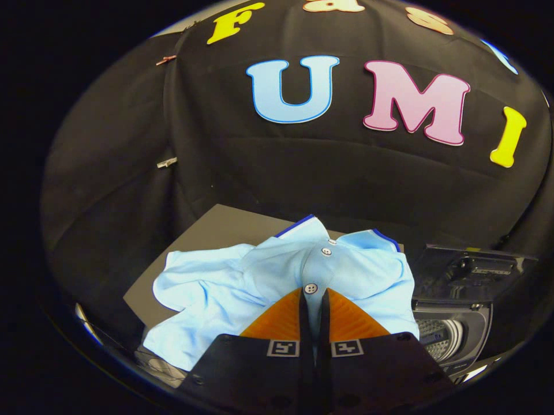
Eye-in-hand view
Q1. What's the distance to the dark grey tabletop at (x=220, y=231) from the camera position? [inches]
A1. 14.0 inches

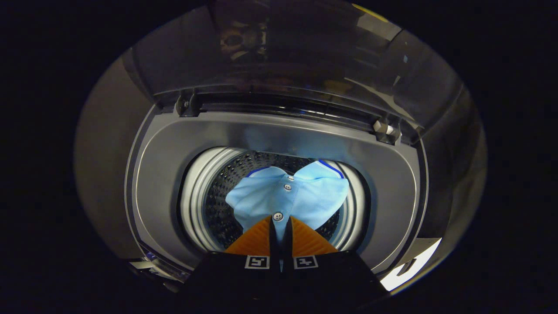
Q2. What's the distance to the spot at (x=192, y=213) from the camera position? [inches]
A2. 6.8 inches

